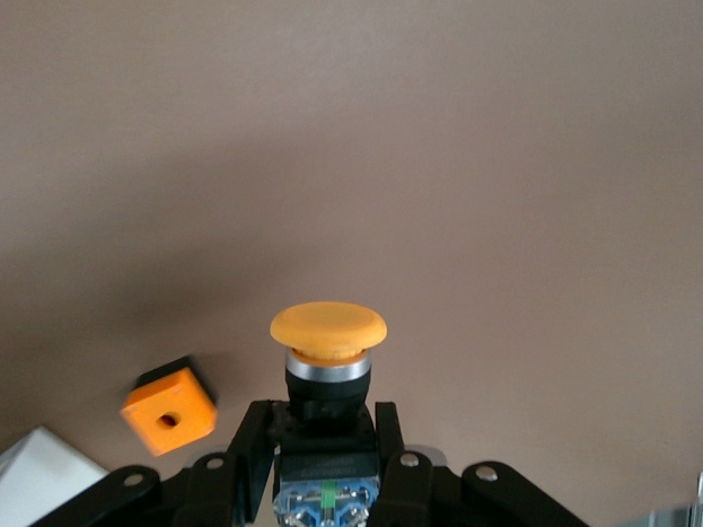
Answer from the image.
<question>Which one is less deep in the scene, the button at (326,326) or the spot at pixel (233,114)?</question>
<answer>The button at (326,326).</answer>
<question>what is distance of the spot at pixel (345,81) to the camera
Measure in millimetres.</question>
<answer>451 millimetres.</answer>
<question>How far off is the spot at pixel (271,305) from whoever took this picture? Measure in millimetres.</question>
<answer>530 millimetres.</answer>
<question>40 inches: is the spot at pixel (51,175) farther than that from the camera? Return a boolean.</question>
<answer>False</answer>
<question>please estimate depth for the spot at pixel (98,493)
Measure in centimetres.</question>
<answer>10.2 centimetres.</answer>
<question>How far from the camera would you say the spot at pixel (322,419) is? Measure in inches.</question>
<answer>5.5 inches.</answer>
